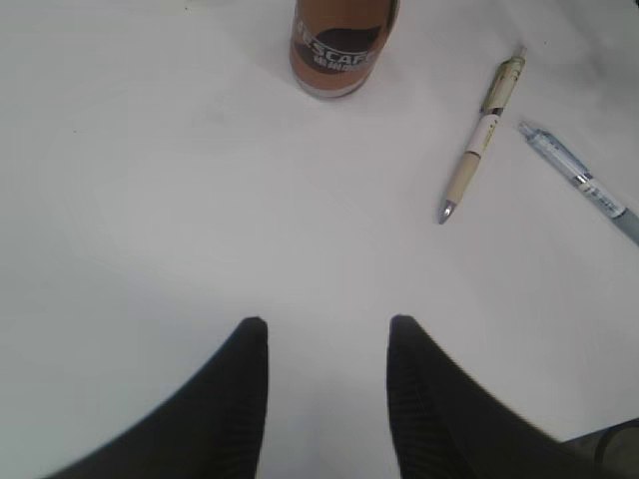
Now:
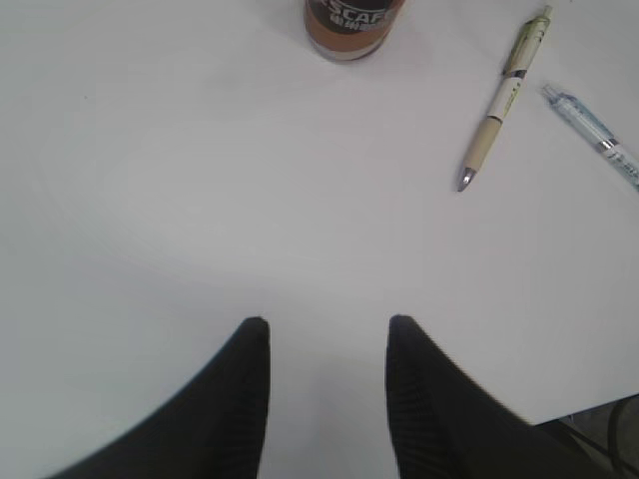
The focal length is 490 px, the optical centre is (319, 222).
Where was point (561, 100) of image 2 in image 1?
[537, 136]
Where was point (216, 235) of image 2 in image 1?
[202, 266]
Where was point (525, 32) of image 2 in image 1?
[502, 72]
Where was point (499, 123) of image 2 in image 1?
[478, 158]
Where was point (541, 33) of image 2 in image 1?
[517, 72]
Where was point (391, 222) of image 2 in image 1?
[375, 253]
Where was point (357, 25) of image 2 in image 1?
[340, 66]
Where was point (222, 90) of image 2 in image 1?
[210, 125]
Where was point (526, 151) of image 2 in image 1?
[505, 184]
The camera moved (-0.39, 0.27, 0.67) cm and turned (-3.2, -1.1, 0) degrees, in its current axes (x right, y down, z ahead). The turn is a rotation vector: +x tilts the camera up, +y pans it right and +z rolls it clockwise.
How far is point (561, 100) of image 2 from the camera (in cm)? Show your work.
Same point in image 1: (537, 136)
Lens distortion: small
Without the rotation = (537, 136) rotated by (3.2, 1.1, 0) degrees = (551, 107)
Disparity in x = 551 − 561 = -10 px
Pixels from centre = 551 − 319 = 232 px
Depth = (focal length × move right − pixels from centre × move ahead) / disparity = (490 × (-0.39) − 232 × 0.67) / (-10) = (-191.1 − 155.44) / (-10) = -346.54 / (-10) = 34.7 cm
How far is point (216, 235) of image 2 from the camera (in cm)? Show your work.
Same point in image 1: (202, 266)
Lens distortion: small
Without the rotation = (202, 266) rotated by (3.2, 1.1, 0) degrees = (212, 238)
Disparity in x = 212 − 216 = -4 px, too small to triangulate
Depth by eye ≈ 30.9 cm
